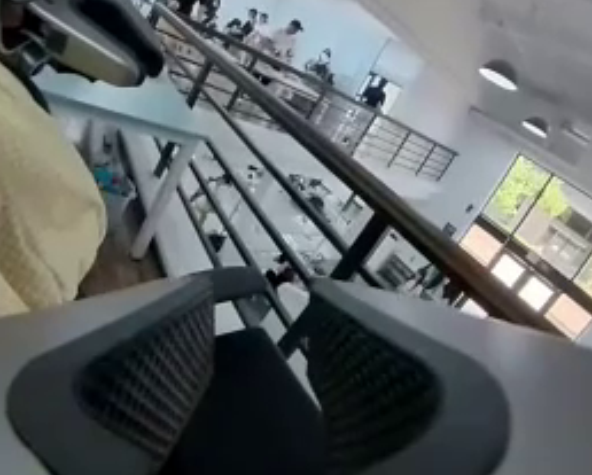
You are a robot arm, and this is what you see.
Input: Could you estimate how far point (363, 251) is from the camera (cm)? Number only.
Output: 109.2
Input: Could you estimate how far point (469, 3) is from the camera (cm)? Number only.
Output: 468.3
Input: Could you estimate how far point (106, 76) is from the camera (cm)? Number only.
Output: 23.9
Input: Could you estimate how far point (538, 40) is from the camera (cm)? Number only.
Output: 425.8
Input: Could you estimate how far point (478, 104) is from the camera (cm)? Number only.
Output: 636.5
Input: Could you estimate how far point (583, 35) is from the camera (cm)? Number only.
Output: 345.5
